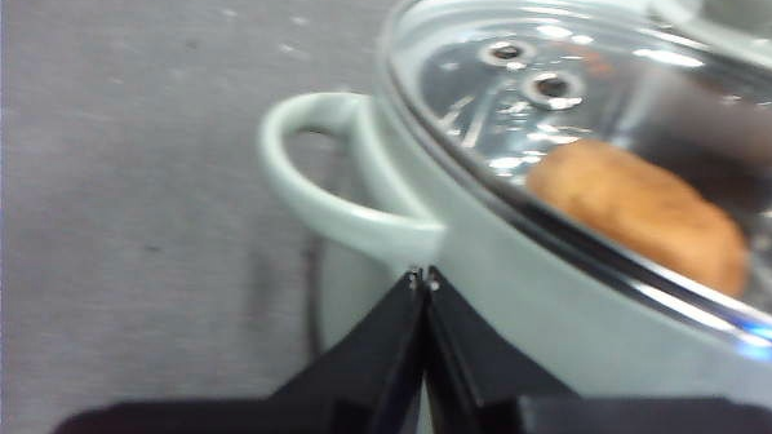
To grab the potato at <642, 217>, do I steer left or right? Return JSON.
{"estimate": "right"}
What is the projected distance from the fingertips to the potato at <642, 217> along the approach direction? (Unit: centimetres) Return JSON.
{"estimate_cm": 8.3}
